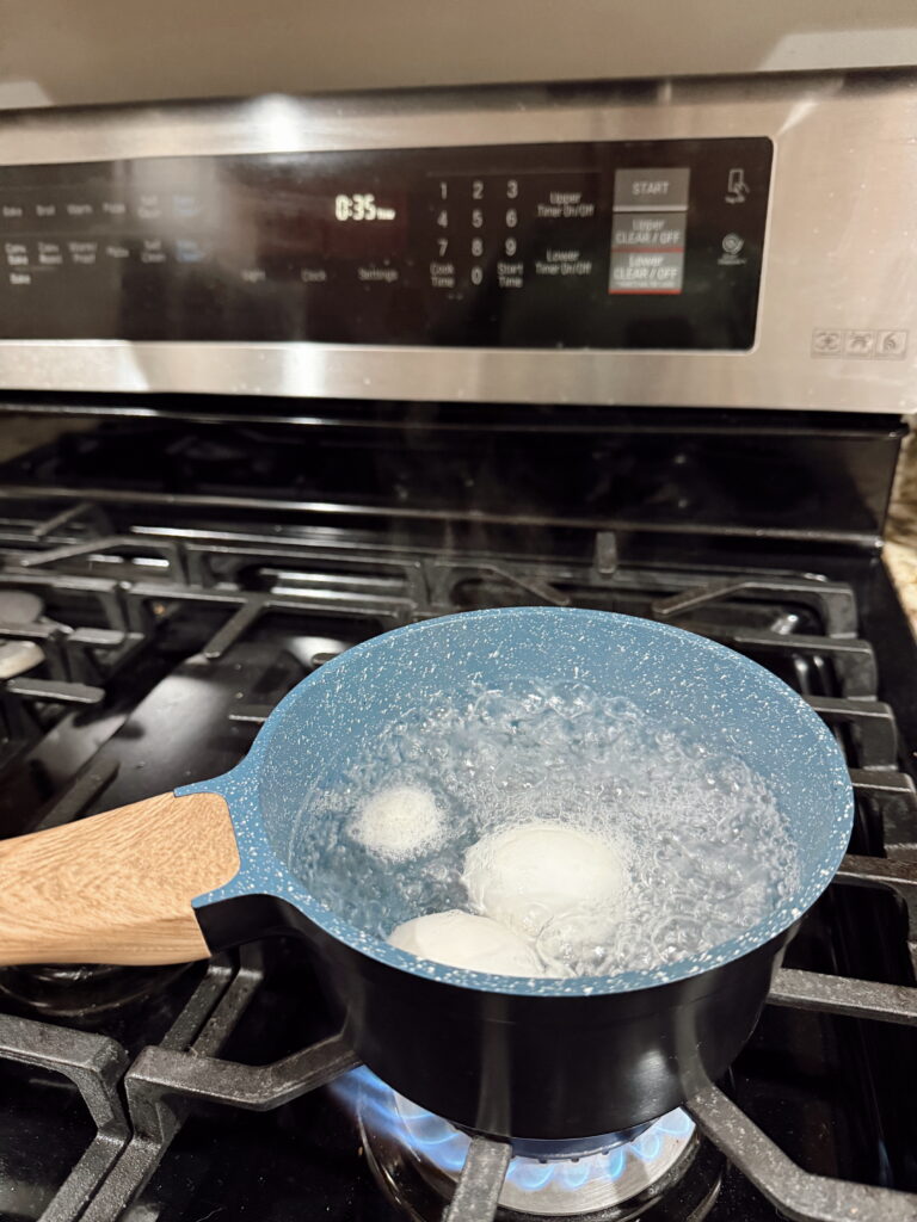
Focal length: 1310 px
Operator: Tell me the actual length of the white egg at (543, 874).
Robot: 5.5cm
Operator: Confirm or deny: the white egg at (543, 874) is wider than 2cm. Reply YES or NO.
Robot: YES
